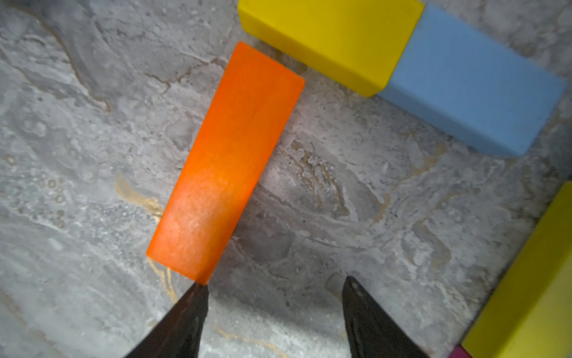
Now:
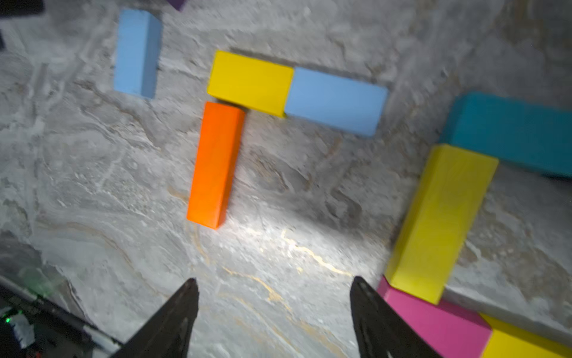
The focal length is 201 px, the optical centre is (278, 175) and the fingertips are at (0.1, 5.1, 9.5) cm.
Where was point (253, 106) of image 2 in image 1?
[335, 61]
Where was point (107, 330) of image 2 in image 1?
out of view
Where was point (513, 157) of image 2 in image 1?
out of view
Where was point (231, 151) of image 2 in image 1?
[272, 138]
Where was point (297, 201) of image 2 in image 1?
[359, 234]
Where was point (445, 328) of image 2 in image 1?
out of view
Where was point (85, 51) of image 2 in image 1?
out of view
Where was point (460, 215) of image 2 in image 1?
out of view
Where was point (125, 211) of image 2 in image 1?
[12, 216]
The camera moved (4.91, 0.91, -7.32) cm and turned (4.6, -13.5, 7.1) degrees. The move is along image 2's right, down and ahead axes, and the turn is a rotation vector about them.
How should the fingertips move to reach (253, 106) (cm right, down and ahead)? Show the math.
Same point in image 1: (335, 61)
Lens distortion: small
Corrected for the turn = (335, 61) rotated by (-4.6, 13.5, -7.1) degrees = (372, 63)
Shift in x = 372 − 253 = 119 px
Pixels from centre = 372 − 278 = 94 px
Depth = (focal length × move right − pixels from centre × move ahead) ÷ shift = (201 × 4.91 − 94 × (-7.32)) ÷ 119 = (986.91 − (-688.08)) ÷ 119 = 1674.99 ÷ 119 = 14.1 cm
Right of the camera ≈ -1.7 cm
Down from the camera ≈ -4.5 cm
From the fingertips = (right, down, depth) − fingertips = (-1.7, -4.5, 14.1) − (0.1, 5.1, 9.5) = (-1.8, -9.6, 4.6) cm
Between the fingers? no
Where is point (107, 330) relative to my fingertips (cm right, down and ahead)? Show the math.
Same point in image 1: out of view, so can't triangulate
Depth by eye ≈ 21.1 cm
Right of the camera ≈ -18.0 cm
Down from the camera ≈ 15.2 cm
From the fingertips = (right, down, depth) − fingertips = (-18.0, 15.2, 21.1) − (0.1, 5.1, 9.5) = (-18.1, 10.1, 11.6) cm
Between the fingers? no
